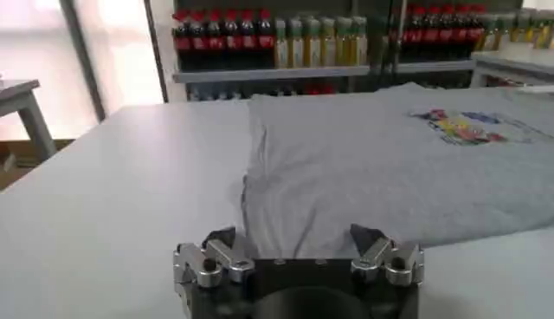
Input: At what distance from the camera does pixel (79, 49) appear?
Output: 169.7 centimetres, roughly.
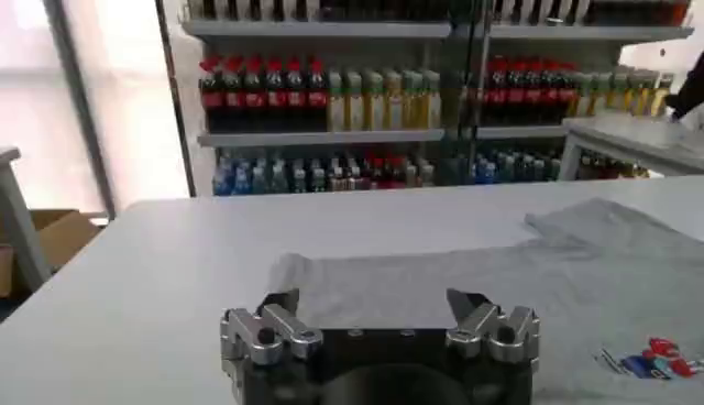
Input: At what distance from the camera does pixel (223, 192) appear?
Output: 132.9 centimetres, roughly.
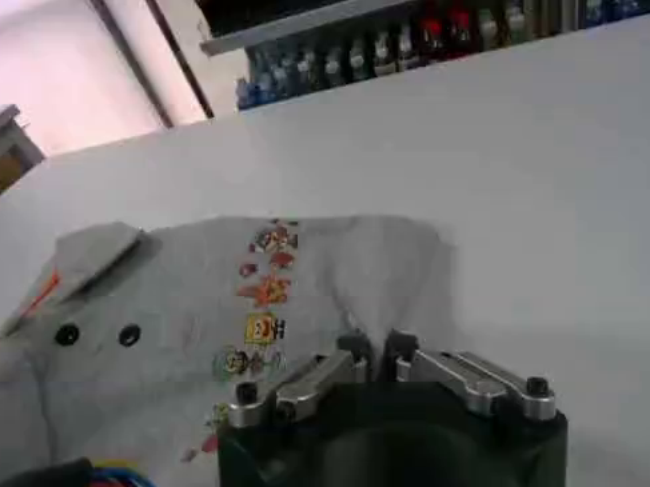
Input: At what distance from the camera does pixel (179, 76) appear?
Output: 203.8 centimetres, roughly.
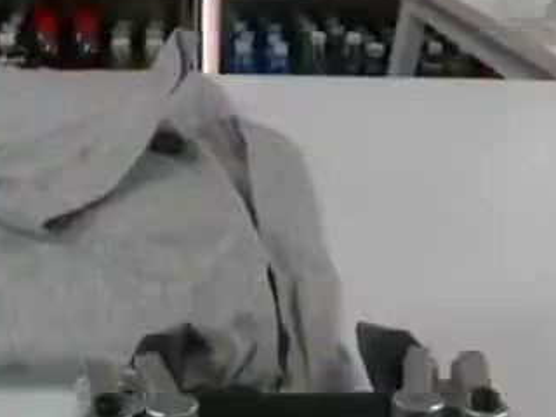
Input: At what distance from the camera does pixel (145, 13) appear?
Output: 131.0 centimetres, roughly.
